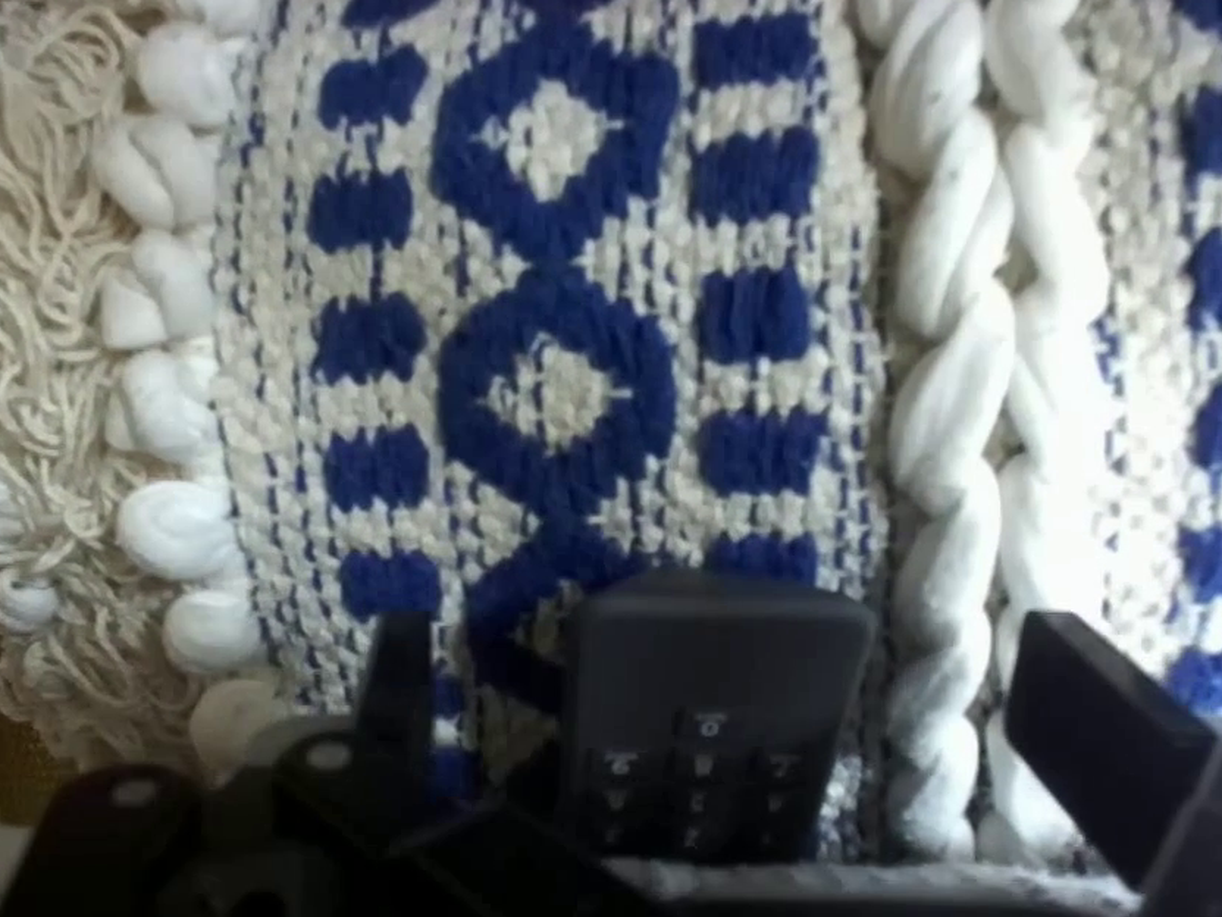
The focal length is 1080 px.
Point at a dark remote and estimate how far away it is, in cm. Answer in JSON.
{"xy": [718, 659], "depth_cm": 16.4}
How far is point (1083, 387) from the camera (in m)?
0.159
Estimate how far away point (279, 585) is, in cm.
19.8
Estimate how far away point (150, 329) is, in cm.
17.8
